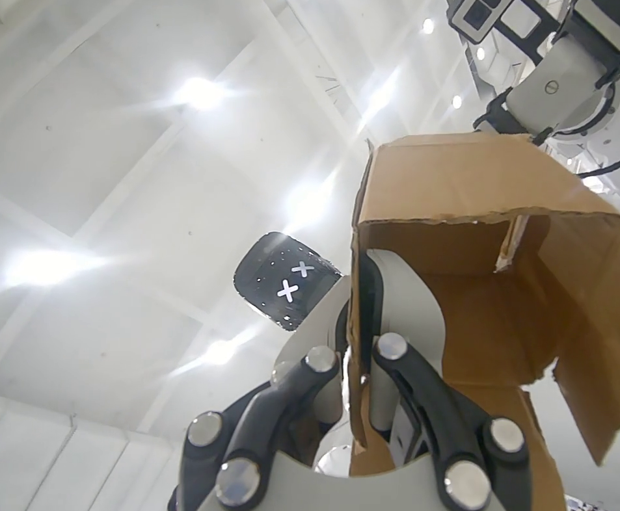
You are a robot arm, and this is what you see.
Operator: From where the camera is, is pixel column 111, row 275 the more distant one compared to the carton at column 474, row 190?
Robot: yes
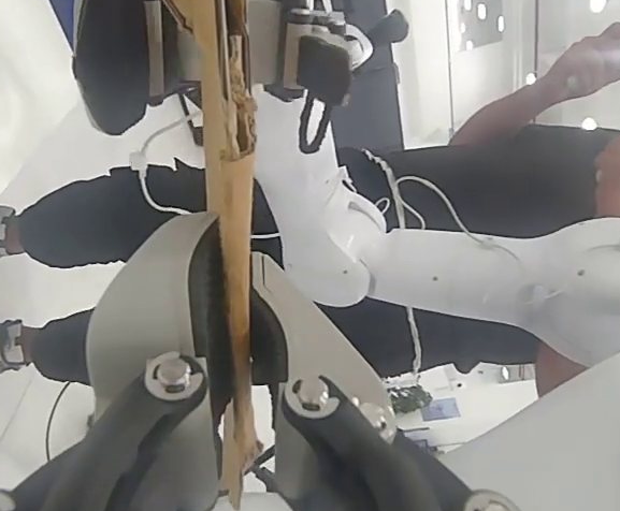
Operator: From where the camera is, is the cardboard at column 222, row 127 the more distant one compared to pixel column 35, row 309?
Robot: no
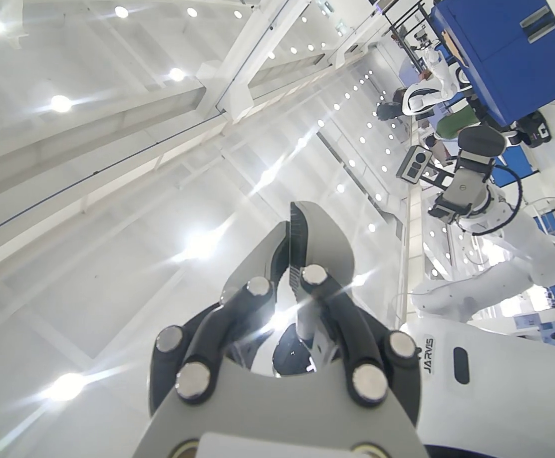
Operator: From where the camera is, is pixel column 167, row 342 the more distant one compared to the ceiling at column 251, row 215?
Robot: no
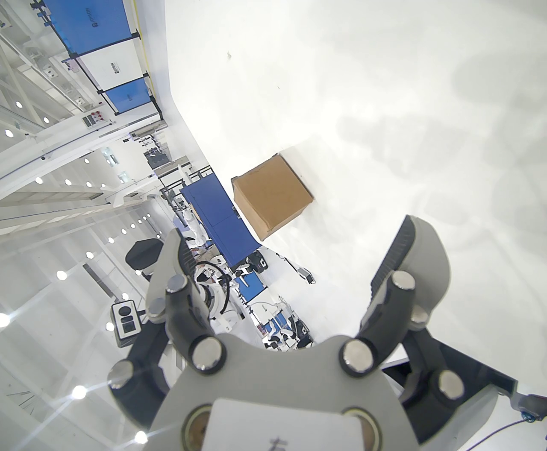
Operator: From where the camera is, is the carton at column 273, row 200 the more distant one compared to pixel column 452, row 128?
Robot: yes
